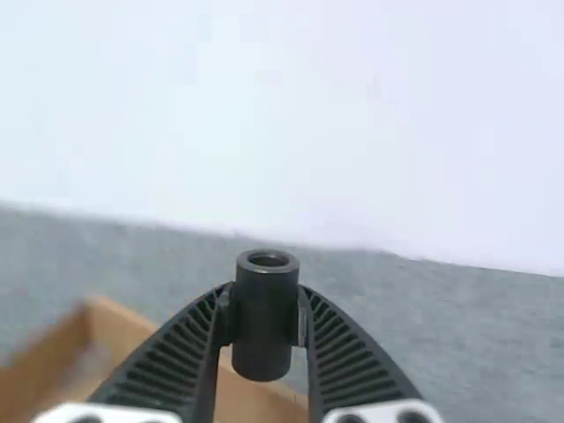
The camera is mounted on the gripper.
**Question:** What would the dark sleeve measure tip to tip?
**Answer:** Around 3.9 cm

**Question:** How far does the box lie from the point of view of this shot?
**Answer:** Around 19.2 cm

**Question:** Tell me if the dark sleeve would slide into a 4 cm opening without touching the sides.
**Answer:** Yes

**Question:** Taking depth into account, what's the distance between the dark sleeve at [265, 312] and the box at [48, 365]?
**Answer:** Around 14.2 cm

